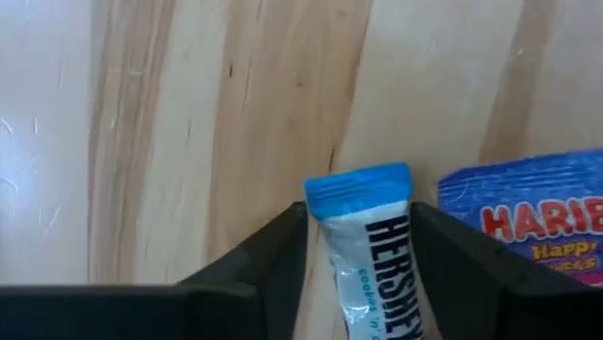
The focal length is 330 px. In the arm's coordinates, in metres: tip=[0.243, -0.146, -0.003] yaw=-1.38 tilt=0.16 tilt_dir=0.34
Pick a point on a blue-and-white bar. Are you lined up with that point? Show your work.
Blue-and-white bar: at (364, 238)
Going straight down, the gripper lands at: (361, 215)
Offset right in the picture ≈ 0.001 m
Offset up in the picture ≈ -0.002 m
Picture right, in the arm's axes = (cos(yaw), sin(yaw)) = (cos(-1.38), sin(-1.38)) = (0.190, -0.982)
Picture up, in the arm's axes = (-sin(yaw), cos(yaw)) = (0.982, 0.190)
Move = offset right × picture right + offset up × picture up = 0.001 × (0.190, -0.982) + (-0.002) × (0.982, 0.190) = (-0.002, -0.001) m
New position = tip + move = (0.243, -0.146) + (-0.002, -0.001) = (0.241, -0.147) m
Length of the move = √((-0.002)² + (-0.001)²) = 0.002 m
Lined up (within 0.02 m)? 0.002 < 0.02, so yes
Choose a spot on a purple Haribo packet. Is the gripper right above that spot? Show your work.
Purple Haribo packet: at (555, 216)
Going straight down, the gripper lands at: (361, 215)
Offset right in the picture ≈ 0.061 m
Offset up in the picture ≈ 0.001 m
Picture right, in the arm's axes = (cos(yaw), sin(yaw)) = (cos(-1.38), sin(-1.38)) = (0.190, -0.982)
Picture up, in the arm's axes = (-sin(yaw), cos(yaw)) = (0.982, 0.190)
Move = offset right × picture right + offset up × picture up = 0.061 × (0.190, -0.982) + 0.001 × (0.982, 0.190) = (0.013, -0.060) m
New position = tip + move = (0.243, -0.146) + (0.013, -0.060) = (0.256, -0.206) m
Length of the move = √(0.013² + (-0.060)²) = 0.061 m
Lined up (within 0.02 m)? 0.061 ≥ 0.02, so no
